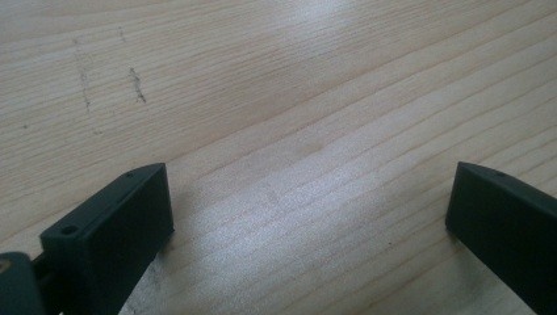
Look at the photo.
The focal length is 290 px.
Q1. At what distance from the camera does the spot at [33, 21] appear?
A: 86.6 cm
B: 25.5 cm
C: 47.0 cm
D: 13.8 cm
A1. D

Q2. please estimate depth for the spot at [298, 59]
A: 6.5 cm
B: 12.9 cm
A2. B

Q3. Estimate the camera's range to the spot at [241, 299].
A: 8.9 cm
B: 4.7 cm
A3. A

Q4. which is deeper the spot at [214, 217] or the spot at [308, 78]
A: the spot at [308, 78]
B: the spot at [214, 217]
A4. A

Q5. Checking: how far is the spot at [214, 217] from the spot at [33, 21]?
A: 4.6 cm
B: 2.6 cm
C: 7.9 cm
D: 13.7 cm
A5. D

